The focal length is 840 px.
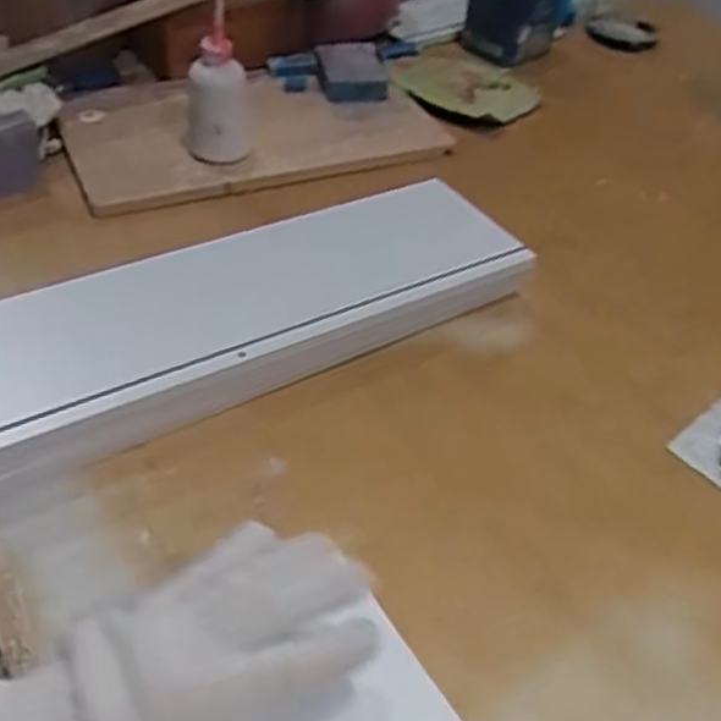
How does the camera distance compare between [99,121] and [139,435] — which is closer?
[139,435]

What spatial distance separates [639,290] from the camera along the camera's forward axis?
29.50 inches

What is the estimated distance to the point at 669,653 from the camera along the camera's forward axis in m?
0.494

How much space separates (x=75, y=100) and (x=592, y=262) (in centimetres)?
58.9

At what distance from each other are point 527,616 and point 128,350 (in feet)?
1.302

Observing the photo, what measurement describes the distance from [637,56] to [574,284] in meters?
0.546

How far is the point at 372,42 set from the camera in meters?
1.044

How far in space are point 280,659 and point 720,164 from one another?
805mm

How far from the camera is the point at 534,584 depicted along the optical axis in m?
0.531

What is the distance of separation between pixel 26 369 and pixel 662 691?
1.700 feet

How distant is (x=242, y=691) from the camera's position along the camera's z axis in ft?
1.107

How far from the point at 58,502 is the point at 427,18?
0.842 metres

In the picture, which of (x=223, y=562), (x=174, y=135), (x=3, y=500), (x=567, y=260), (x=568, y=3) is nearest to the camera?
(x=223, y=562)

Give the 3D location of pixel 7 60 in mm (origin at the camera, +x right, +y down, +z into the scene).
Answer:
(-367, -312, 867)

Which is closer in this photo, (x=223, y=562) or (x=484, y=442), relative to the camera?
(x=223, y=562)

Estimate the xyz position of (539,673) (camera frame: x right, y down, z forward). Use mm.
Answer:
(104, 181, 485)

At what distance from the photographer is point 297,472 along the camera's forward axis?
1.888ft

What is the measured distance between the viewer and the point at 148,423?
1.916 feet

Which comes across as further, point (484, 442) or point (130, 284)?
point (130, 284)

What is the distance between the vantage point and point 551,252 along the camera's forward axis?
76.9cm

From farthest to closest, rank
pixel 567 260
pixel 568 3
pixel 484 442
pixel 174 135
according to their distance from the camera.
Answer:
pixel 568 3 > pixel 174 135 > pixel 567 260 > pixel 484 442

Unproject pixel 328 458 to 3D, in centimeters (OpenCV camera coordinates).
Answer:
(-2.3, 6.8, 58.2)

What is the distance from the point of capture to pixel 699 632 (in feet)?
1.655
